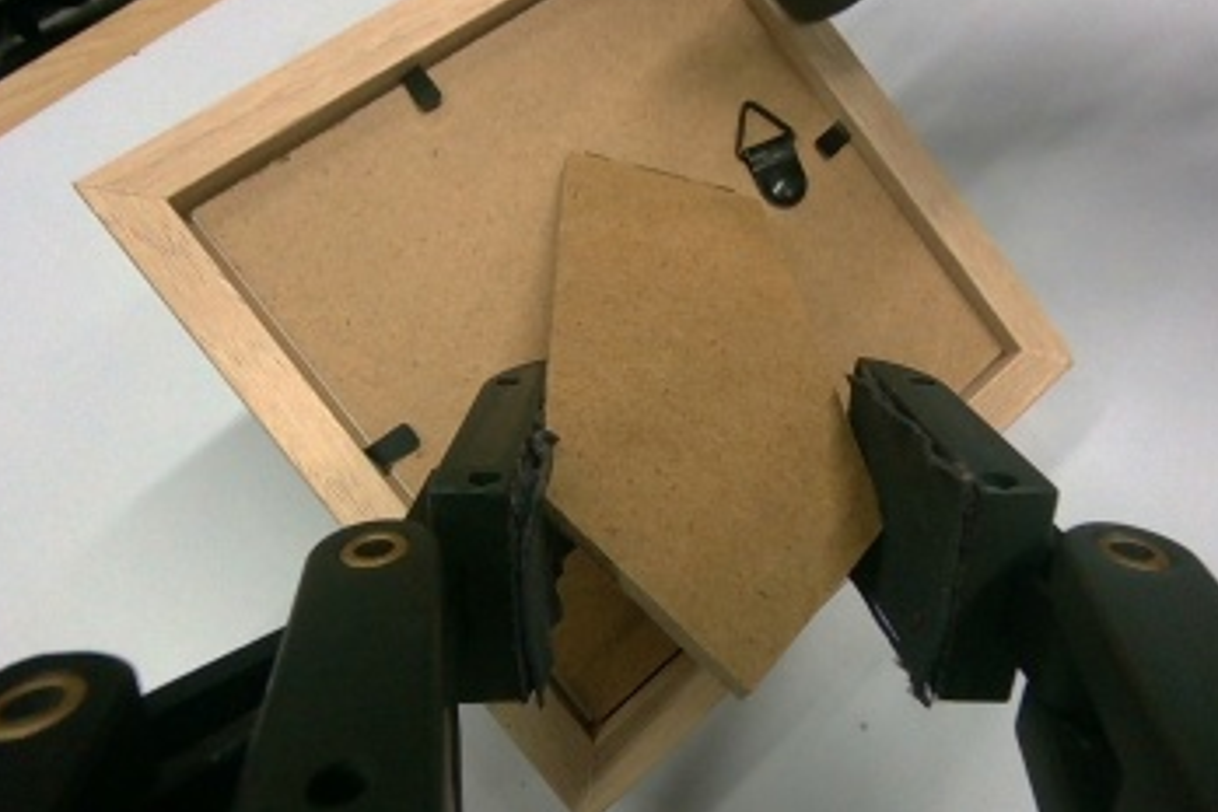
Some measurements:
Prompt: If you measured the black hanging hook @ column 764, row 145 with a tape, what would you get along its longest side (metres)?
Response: I'd guess 0.018 metres.

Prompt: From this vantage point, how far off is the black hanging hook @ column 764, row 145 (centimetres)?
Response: I'd say 12.4 centimetres.

